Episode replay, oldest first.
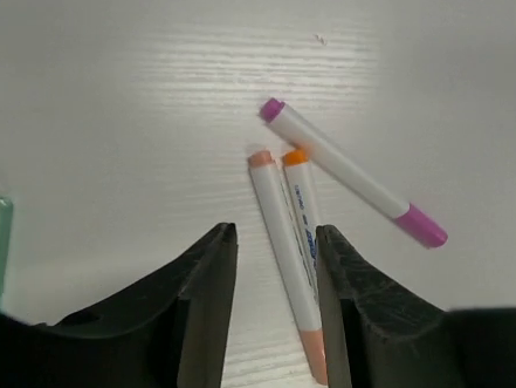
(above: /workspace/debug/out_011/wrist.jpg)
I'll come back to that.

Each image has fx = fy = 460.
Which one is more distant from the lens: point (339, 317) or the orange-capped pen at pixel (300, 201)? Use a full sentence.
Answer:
Between point (339, 317) and the orange-capped pen at pixel (300, 201), the object deeper in the scene is the orange-capped pen at pixel (300, 201).
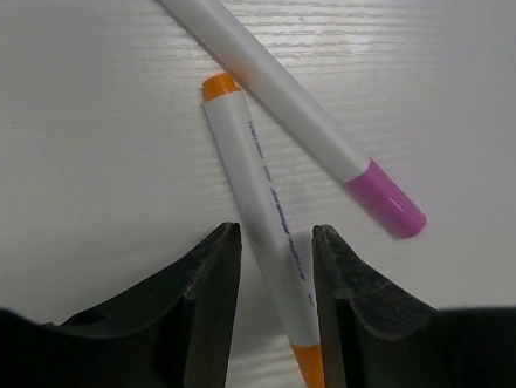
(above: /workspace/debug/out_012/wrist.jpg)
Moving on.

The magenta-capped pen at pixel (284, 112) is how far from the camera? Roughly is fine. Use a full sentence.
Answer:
Along the camera's viewing axis, the magenta-capped pen at pixel (284, 112) is 15 centimetres out.
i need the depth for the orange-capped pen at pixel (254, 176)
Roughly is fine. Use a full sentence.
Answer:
From the viewpoint of this photo, the orange-capped pen at pixel (254, 176) is 15 centimetres away.
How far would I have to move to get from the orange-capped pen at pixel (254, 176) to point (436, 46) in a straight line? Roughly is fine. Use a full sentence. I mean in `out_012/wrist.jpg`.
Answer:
The distance separating the orange-capped pen at pixel (254, 176) and point (436, 46) is roughly 8 centimetres.
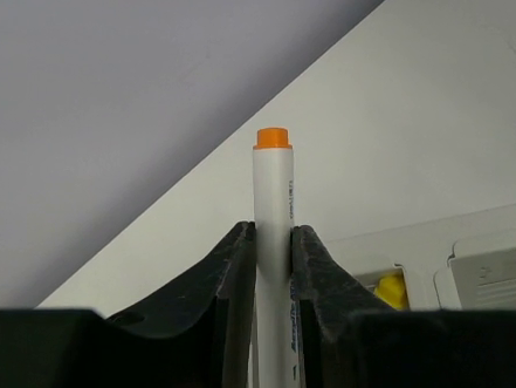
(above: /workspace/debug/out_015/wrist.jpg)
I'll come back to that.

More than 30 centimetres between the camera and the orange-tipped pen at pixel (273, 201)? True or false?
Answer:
False.
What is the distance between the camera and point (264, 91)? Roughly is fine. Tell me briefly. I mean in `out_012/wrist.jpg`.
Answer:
Point (264, 91) lies at roughly 15 centimetres from the camera.
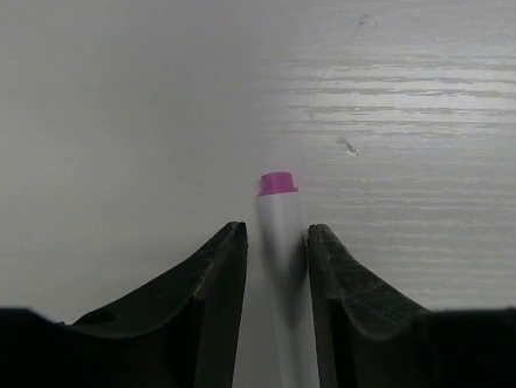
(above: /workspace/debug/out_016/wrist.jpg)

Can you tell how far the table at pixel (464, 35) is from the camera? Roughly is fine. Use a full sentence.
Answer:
The photo places the table at pixel (464, 35) at a depth of 14 centimetres.
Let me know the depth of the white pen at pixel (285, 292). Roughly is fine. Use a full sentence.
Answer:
The range from the camera to the white pen at pixel (285, 292) is 15 centimetres.
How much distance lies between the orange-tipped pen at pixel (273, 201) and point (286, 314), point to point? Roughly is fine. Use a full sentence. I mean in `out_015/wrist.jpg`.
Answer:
From the orange-tipped pen at pixel (273, 201) to point (286, 314) it is 3 centimetres.
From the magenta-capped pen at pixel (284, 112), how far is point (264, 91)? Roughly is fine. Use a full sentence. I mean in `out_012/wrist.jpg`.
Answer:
From the magenta-capped pen at pixel (284, 112) to point (264, 91) it is 1 centimetre.
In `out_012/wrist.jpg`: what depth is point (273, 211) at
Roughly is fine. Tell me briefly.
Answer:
The camera is separated from point (273, 211) by 15 centimetres.
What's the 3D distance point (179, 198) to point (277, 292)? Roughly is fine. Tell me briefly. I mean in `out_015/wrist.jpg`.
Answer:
From point (179, 198) to point (277, 292) it is 25 centimetres.
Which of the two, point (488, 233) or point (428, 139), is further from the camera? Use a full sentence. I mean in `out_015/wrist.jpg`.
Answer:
Measured from the camera, the farther of point (488, 233) and point (428, 139) is point (428, 139).
